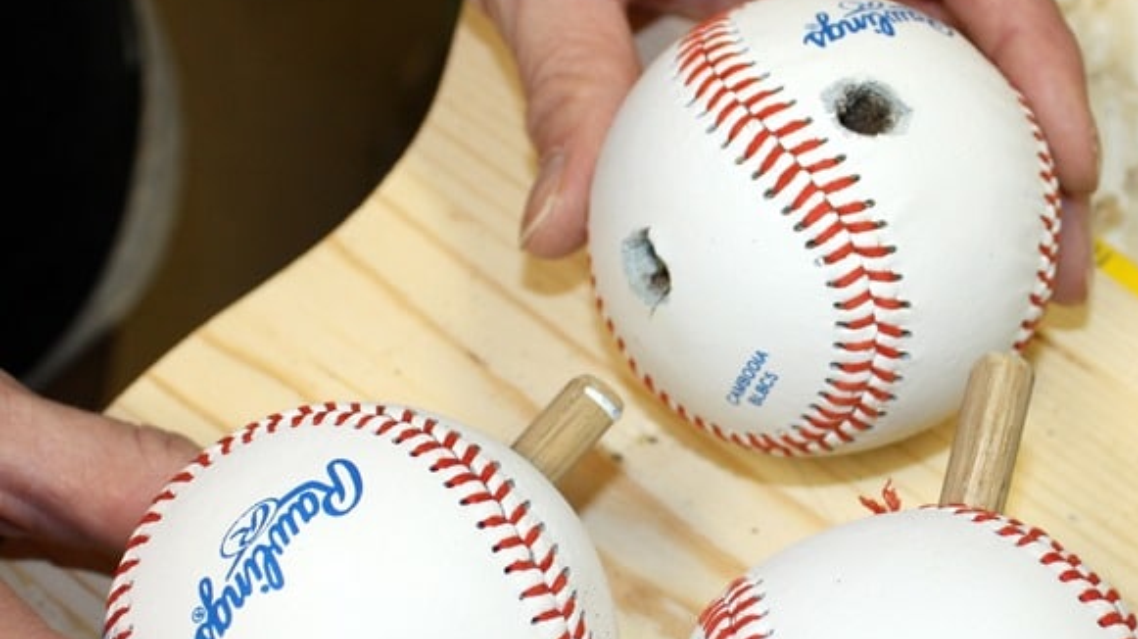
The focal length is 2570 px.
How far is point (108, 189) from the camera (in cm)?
56.4
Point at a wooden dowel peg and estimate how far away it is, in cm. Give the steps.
Location: (988, 432)
Edges: (970, 504), (1009, 351)
Span in the image = sqrt((1009 - 970)^2 + (504 - 351)^2) = 158 px
Actual span: about 2.4 cm
Depth = focal length * actual span / span in the image = 2570 * 2.4 / 158 = 39.0 cm
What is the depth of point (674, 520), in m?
0.433
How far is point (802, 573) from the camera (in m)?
0.359
